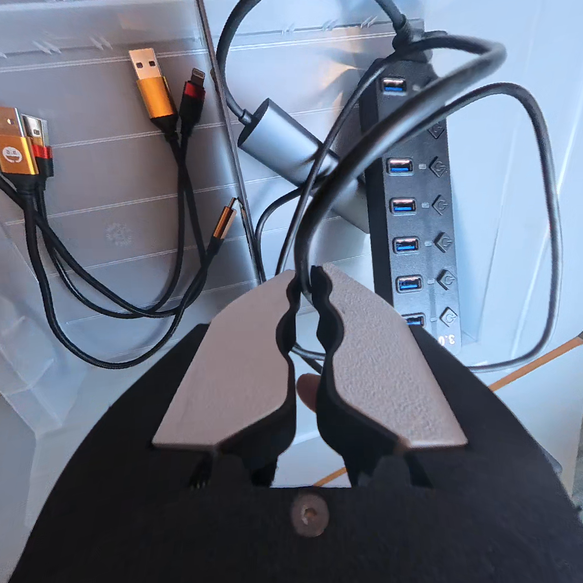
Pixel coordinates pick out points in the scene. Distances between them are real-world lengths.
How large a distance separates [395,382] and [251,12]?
6.74 inches

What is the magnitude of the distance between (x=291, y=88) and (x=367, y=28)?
0.06 m

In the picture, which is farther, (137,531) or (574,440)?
(574,440)

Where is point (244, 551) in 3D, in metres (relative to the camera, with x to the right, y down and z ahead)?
(-0.006, 0.037, 0.046)

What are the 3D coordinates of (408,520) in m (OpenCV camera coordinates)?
(0.018, 0.035, 0.047)

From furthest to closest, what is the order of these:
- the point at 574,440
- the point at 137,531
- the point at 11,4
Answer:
the point at 574,440 → the point at 11,4 → the point at 137,531

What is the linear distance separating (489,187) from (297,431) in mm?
284

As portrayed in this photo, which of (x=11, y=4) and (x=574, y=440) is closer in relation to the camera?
(x=11, y=4)

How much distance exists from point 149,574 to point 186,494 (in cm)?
1.1

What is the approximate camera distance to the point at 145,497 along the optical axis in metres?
0.06

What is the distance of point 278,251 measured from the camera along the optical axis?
23.0 cm

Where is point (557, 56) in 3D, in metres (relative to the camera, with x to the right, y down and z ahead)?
(0.188, -0.165, 0.211)

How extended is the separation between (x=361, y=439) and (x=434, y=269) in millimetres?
140

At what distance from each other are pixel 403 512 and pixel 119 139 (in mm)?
213

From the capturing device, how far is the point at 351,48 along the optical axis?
0.18 metres

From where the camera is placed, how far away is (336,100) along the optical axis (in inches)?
7.72

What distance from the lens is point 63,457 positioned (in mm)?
276

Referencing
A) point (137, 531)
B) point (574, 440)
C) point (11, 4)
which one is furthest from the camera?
point (574, 440)

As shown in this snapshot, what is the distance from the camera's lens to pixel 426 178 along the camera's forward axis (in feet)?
0.58

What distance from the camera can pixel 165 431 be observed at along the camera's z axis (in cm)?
6.8

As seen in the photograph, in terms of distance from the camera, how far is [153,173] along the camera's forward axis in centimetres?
19.4

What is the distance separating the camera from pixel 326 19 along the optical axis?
0.17m
